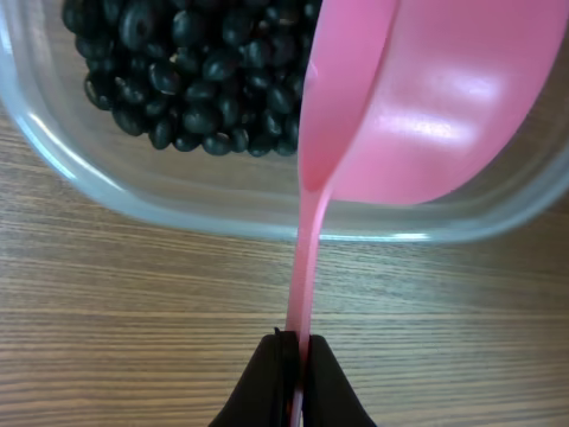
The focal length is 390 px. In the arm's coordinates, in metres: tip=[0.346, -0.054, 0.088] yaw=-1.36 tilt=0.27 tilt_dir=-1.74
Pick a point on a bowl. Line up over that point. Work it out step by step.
Bowl: pixel (229, 195)
Going straight down, the gripper lands at: (242, 182)
Offset right in the picture ~ -0.007 m
Offset up in the picture ~ -0.007 m
Picture right, in the arm's axes = (cos(yaw), sin(yaw)) = (cos(-1.36), sin(-1.36)) = (0.209, -0.978)
Picture up, in the arm's axes = (-sin(yaw), cos(yaw)) = (0.978, 0.209)
Move = offset right * picture right + offset up * picture up = -0.007 * (0.209, -0.978) + (-0.007) * (0.978, 0.209) = (-0.008, 0.005) m
New position = tip + move = (0.346, -0.054) + (-0.008, 0.005) = (0.338, -0.049) m
Length of the move = sqrt((-0.008)**2 + 0.005**2) = 0.009 m
Lined up to begin with (within 0.02 m)? 0.009 < 0.02, so yes
